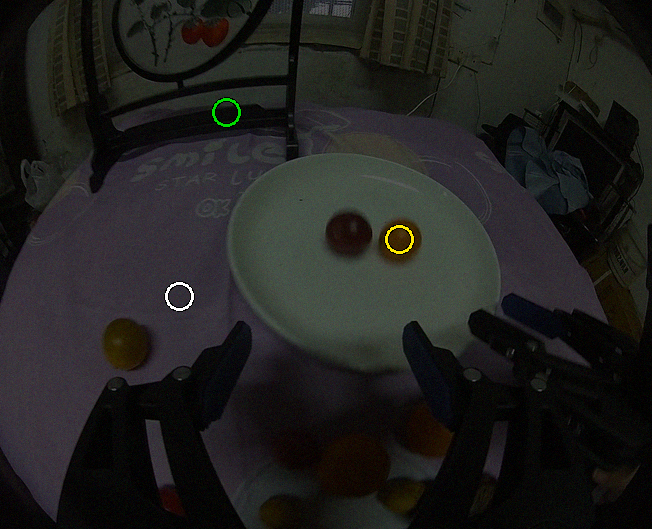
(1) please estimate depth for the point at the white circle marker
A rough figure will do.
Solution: Somewhere near 18 cm.
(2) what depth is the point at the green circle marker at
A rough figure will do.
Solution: 32 cm.
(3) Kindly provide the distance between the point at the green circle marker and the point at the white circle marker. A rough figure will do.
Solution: ~29 cm
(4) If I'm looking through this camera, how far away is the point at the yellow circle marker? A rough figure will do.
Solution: The point at the yellow circle marker sits about 21 cm away.
